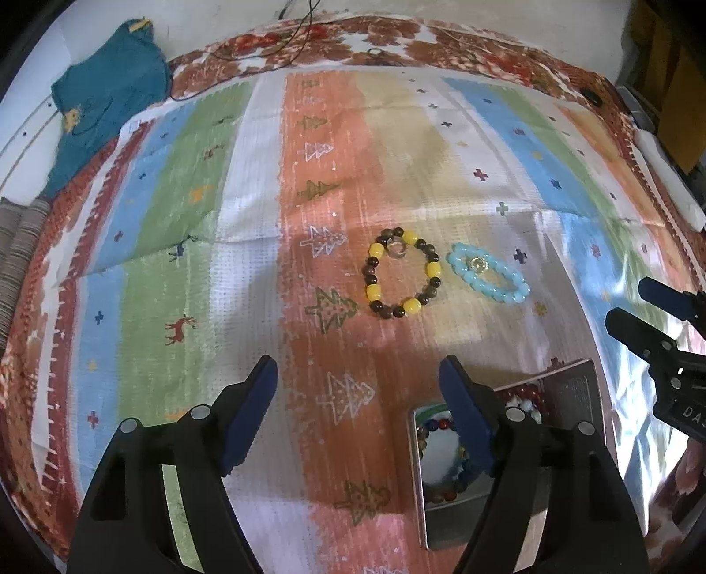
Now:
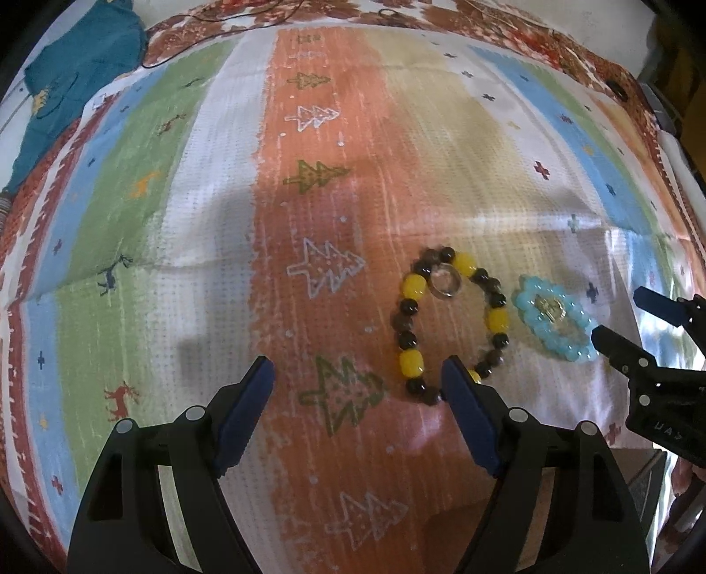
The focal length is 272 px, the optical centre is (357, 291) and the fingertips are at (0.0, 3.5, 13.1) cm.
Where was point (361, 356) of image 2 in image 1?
[343, 288]
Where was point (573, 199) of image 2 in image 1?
[505, 192]
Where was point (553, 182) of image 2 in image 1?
[489, 182]
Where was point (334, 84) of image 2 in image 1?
[330, 124]
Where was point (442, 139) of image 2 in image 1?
[403, 161]
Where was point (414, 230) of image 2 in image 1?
[378, 219]
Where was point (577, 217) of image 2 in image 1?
[506, 204]
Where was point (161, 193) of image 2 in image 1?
[214, 199]
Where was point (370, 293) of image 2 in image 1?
[349, 255]
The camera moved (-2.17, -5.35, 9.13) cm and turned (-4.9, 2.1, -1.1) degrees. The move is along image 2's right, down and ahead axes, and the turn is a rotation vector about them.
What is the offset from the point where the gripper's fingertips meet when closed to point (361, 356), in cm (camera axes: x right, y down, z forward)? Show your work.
Match in image 1: (343, 288)
Lens distortion: small
Corrected for the turn = (343, 288) rotated by (4.9, -2.1, 1.1) degrees = (333, 264)
Disparity in y = 264 - 356 = -92 px
Pixels from centre = 264 - 291 = -27 px
Depth = (focal length · move down - pixels from centre · move ahead) / disparity = (272 · (-5.35) - (-27) · 9.13) / (-92) = (-1455.2 - (-246.51)) / (-92) = -1208.69 / (-92) = 13.1 cm
Right of the camera = (x - centre x) · depth / focal length = (361 - 357) · 13.1 / 272 = 0.2 cm
Down from the camera = (y - centre y) · depth / focal length = (356 - 291) · 13.1 / 272 = 3.1 cm
Offset = (right, down, depth) - fingertips = (0.2, 3.1, 13.1) - (0.0, 3.5, 13.1) = (0.2, -0.4, 0.0) cm
Would the fingertips close on that exact spot? yes
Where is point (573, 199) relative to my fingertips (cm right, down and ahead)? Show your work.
Match in image 1: (505, 192)
Lens distortion: too large to triangulate
Depth ≈ 17.2 cm
Right of the camera ≈ 18.9 cm
Down from the camera ≈ -8.1 cm
Offset = (right, down, depth) - fingertips = (18.9, -8.1, 17.2) - (0.0, 3.5, 13.1) = (18.9, -11.6, 4.1) cm
Would the fingertips close on that exact spot? no
